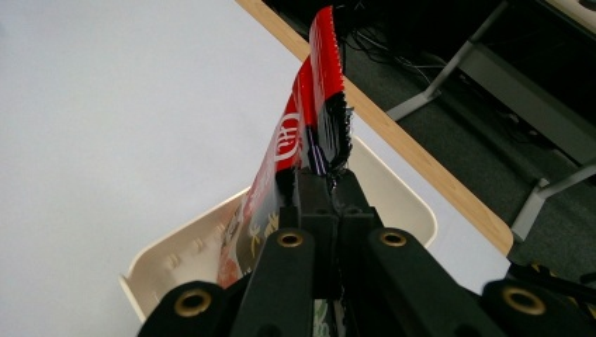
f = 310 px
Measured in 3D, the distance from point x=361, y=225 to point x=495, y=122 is 216.1 cm.
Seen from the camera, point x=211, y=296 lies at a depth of 5.8 cm.
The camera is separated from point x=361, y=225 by 7.9 cm.
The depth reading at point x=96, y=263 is 26.4 cm.
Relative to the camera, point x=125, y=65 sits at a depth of 38.5 cm.
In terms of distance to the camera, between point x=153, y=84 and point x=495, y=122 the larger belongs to point x=495, y=122.
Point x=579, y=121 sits 138.2 cm from the camera.
